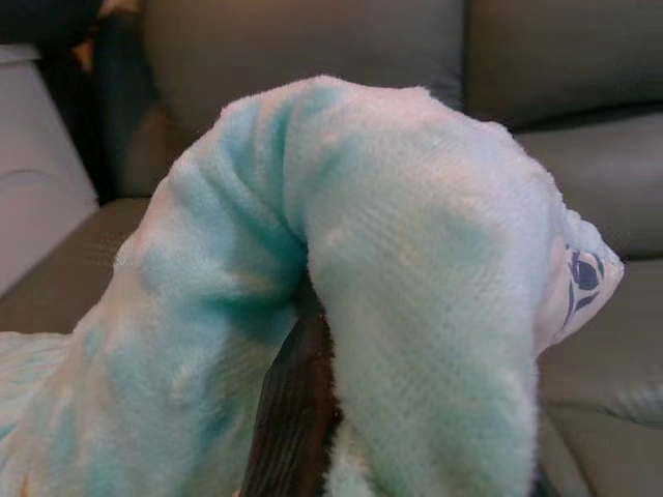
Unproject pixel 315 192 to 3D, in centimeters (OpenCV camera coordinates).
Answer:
(-0.3, -0.9, 7.1)

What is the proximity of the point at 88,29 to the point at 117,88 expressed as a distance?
0.113 m

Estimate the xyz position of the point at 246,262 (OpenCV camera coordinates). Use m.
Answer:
(-0.017, 0.004, 0.085)

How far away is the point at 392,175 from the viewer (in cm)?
6.1

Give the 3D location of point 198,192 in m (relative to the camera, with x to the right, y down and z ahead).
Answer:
(-0.027, -0.011, 0.087)

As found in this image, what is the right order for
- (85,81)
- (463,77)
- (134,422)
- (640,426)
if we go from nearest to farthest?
(134,422), (640,426), (463,77), (85,81)

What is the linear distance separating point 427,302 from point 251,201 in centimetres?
4.5

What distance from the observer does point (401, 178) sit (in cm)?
6.0

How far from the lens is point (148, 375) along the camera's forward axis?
8.1cm

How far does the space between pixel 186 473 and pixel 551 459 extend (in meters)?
0.503

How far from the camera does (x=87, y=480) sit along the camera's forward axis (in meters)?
0.083

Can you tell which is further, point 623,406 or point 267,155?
point 623,406

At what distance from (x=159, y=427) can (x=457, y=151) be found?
7.3 centimetres

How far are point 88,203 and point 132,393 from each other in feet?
2.983

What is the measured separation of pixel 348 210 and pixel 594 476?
52.3 cm

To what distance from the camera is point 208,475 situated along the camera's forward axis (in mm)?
84

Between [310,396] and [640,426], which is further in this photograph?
[640,426]

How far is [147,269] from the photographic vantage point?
0.275 feet

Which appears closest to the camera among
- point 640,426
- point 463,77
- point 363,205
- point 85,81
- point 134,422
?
point 363,205

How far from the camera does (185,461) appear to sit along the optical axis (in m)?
0.081

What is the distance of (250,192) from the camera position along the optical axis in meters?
0.085

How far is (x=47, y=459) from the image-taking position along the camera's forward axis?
0.092 meters

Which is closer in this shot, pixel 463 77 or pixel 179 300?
pixel 179 300
